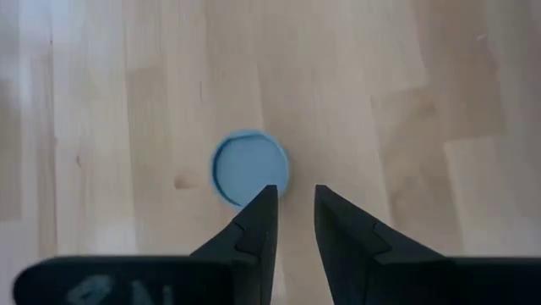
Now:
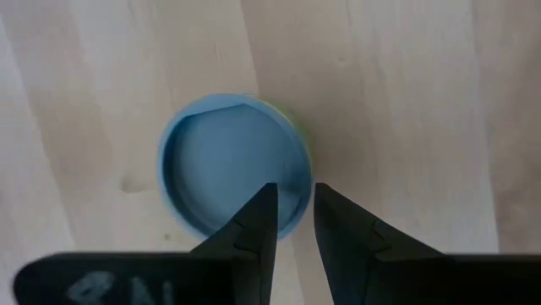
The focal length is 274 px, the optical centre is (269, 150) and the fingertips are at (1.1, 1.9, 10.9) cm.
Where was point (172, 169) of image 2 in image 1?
[216, 170]
